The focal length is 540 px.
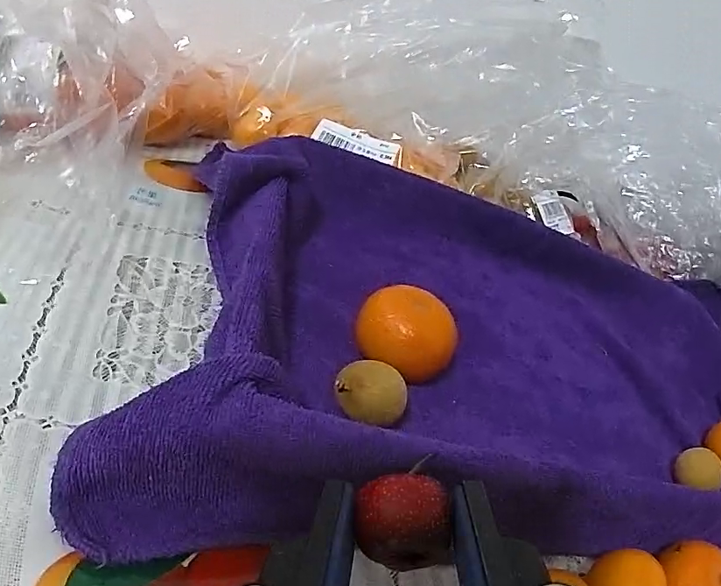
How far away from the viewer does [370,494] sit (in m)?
0.11

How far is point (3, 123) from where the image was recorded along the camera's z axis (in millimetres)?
212

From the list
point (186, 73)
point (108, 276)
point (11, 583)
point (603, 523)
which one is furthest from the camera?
point (186, 73)

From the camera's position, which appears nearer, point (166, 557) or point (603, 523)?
point (166, 557)

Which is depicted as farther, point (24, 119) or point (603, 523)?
point (24, 119)

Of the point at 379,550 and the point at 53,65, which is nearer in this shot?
the point at 379,550

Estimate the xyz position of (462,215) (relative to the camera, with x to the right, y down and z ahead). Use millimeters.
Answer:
(61, -48, 323)

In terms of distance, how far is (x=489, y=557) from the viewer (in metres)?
0.08

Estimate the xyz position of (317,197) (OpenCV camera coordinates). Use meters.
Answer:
(-0.024, -0.053, 0.297)

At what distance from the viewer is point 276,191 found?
23.7cm

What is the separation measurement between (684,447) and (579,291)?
13.2 centimetres

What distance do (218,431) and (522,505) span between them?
95 millimetres

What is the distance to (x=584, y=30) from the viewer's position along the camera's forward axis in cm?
42.5

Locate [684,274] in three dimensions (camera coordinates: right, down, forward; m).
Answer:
(0.272, -0.022, 0.397)

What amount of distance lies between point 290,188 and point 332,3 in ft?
0.62

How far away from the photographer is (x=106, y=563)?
0.11 meters

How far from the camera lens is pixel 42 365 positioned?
0.524 ft

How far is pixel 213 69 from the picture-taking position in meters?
0.35

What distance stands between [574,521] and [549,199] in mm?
273

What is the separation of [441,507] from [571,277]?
0.28m

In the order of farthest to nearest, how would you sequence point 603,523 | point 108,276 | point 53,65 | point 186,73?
1. point 186,73
2. point 53,65
3. point 108,276
4. point 603,523

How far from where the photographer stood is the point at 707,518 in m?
0.17

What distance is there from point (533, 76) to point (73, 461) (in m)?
0.42
